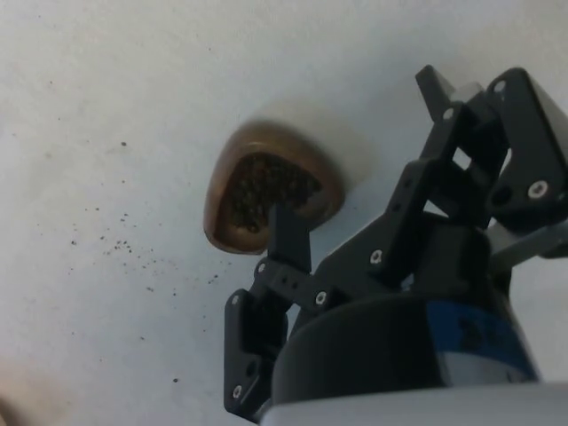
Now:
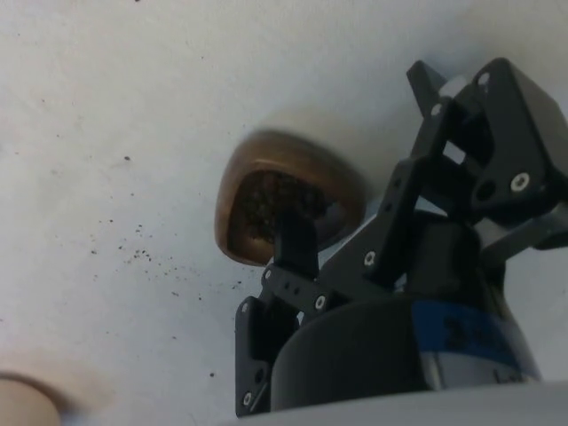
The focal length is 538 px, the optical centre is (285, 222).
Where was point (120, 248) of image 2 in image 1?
[101, 238]
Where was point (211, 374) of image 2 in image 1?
[175, 380]
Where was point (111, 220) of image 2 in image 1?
[97, 208]
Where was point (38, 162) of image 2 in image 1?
[34, 145]
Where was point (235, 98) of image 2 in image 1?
[235, 89]
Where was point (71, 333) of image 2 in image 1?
[34, 334]
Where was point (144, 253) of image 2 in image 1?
[125, 244]
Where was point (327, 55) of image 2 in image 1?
[321, 52]
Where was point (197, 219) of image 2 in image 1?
[183, 209]
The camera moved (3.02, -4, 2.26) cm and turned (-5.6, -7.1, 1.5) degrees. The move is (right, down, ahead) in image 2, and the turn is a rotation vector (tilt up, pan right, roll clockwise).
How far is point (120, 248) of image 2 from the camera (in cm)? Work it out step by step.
Match in image 1: (101, 238)
Lens distortion: small
With the camera's turn undone = (101, 238) rotated by (5.6, 7.1, -1.5) degrees = (172, 189)
Shift in y = 189 - 248 = -59 px
Pixels from centre = 189 - 222 = -33 px
Depth = (focal length * move down - pixels from centre * move ahead) / shift = (538 * (-4) - (-33) * 2.26) / (-59) = (-2152 - (-74.58)) / (-59) = -2077.42 / (-59) = 35.2 cm
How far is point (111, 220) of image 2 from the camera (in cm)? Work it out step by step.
Match in image 1: (97, 208)
Lens distortion: small
With the camera's turn undone = (97, 208) rotated by (5.6, 7.1, -1.5) degrees = (167, 160)
Shift in y = 160 - 220 = -60 px
Pixels from centre = 160 - 222 = -62 px
Depth = (focal length * move down - pixels from centre * move ahead) / shift = (538 * (-4) - (-62) * 2.26) / (-60) = (-2152 - (-140.12)) / (-60) = -2011.88 / (-60) = 33.5 cm
